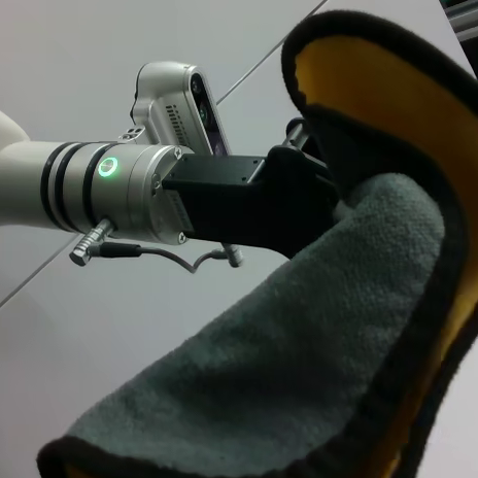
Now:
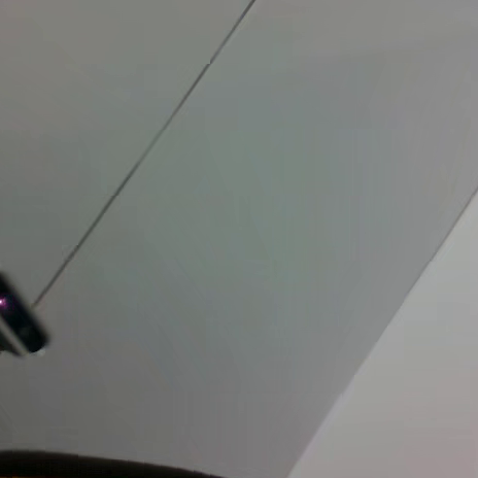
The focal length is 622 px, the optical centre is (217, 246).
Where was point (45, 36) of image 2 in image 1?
[40, 70]
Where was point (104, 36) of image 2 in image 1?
[95, 83]
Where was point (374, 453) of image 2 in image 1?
out of view
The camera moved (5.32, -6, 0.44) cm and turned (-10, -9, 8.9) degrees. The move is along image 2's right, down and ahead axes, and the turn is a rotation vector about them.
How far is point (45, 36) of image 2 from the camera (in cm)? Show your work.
In image 1: (40, 70)
Lens distortion: small
With the camera's turn undone = (40, 70) rotated by (10, 9, -8.9) degrees = (100, -22)
Parallax in y = -22 - 36 = -58 px
Pixels from centre = -22 - 246 = -268 px
Depth = (focal length × move down - pixels from centre × move ahead) / parallax = (622 × (-6) - (-268) × 0.44) / (-58) = (-3732 - (-117.92)) / (-58) = -3614.08 / (-58) = 62.3 cm
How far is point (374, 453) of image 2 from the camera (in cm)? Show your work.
In image 1: out of view, so can't triangulate
Estimated depth ≈ 70.1 cm
